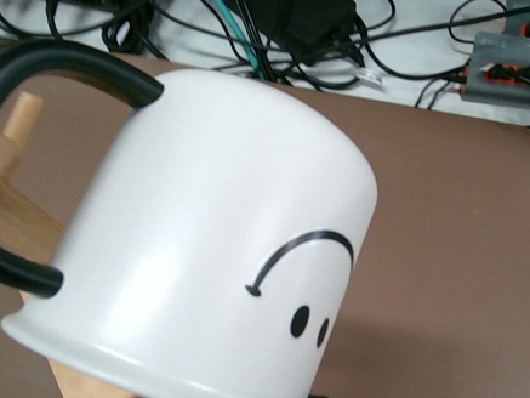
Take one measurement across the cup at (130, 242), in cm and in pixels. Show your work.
True size ≈ 7.7 cm
Edge pixels: (85, 371), (191, 69)
Size in the image = sqrt((191 - 85)^2 + (371 - 69)^2) = 320 px
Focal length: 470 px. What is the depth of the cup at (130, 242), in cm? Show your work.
Distance = focal length * true size / size in the image = 470 * 7.7 / 320 = 11.3 cm
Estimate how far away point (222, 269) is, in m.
0.11
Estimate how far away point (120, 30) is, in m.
0.52
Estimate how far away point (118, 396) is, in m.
0.40
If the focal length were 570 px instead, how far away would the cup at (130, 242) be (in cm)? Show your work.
Distance = focal length * true size / size in the image = 570 * 7.7 / 320 = 13.7 cm
